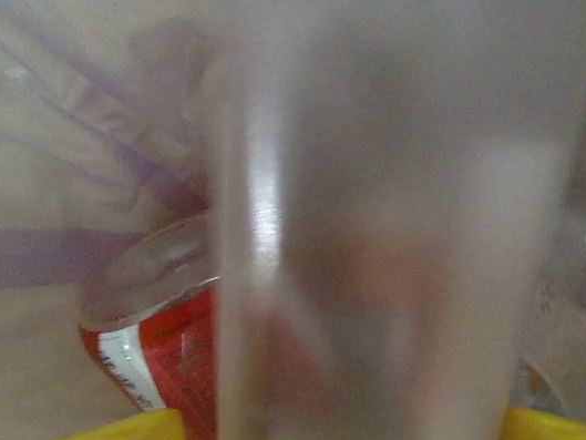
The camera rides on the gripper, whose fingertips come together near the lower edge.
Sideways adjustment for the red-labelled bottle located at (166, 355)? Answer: 46 mm to the left
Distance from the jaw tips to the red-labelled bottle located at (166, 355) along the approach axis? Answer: 25 mm
